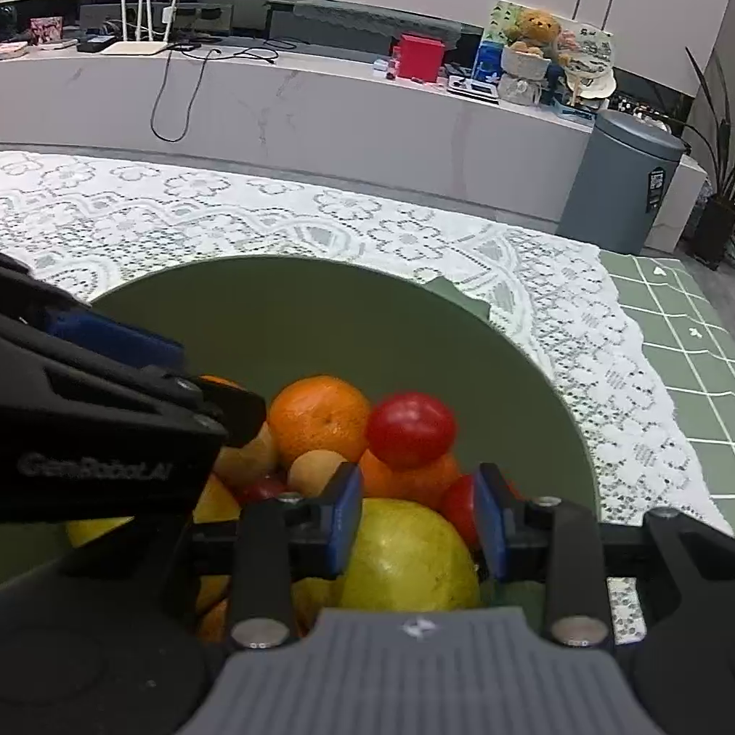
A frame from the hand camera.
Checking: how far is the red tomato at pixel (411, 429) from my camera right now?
179 millimetres
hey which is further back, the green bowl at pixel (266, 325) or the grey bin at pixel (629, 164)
the grey bin
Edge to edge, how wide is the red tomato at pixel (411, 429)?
30 millimetres
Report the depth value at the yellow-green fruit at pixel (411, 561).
153 millimetres
